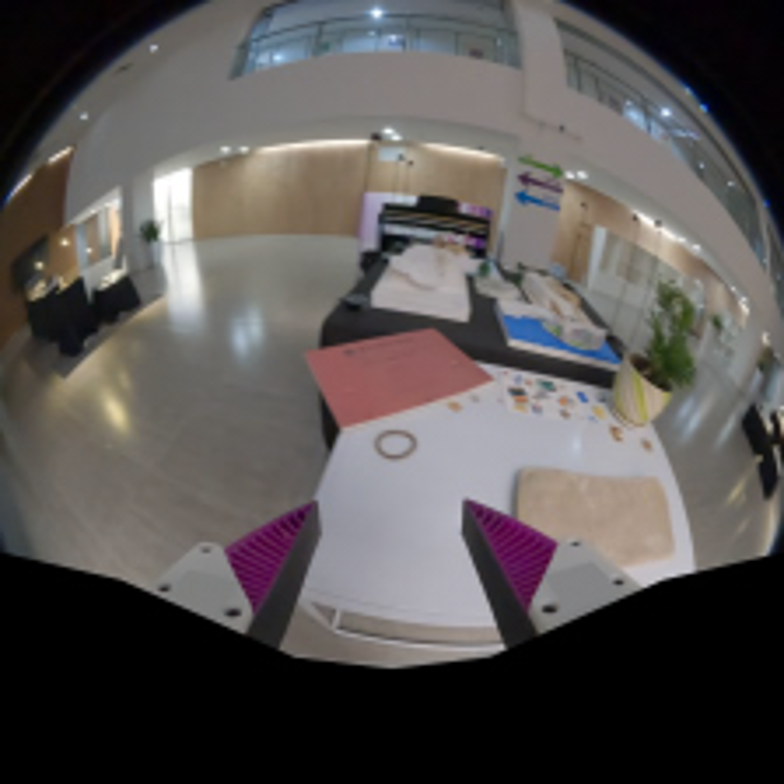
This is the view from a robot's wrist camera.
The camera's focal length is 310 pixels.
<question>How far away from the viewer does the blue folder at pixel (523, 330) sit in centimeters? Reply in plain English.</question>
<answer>The range from the camera to the blue folder at pixel (523, 330) is 94.4cm.</answer>
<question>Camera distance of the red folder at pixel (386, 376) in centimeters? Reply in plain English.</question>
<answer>In this image, the depth of the red folder at pixel (386, 376) is roughly 67.5cm.</answer>
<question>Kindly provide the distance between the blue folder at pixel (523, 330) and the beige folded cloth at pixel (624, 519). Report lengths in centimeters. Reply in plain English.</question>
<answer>The distance from the blue folder at pixel (523, 330) to the beige folded cloth at pixel (624, 519) is 70.6cm.</answer>
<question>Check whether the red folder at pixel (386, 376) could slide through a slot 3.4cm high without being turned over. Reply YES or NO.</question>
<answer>YES.</answer>
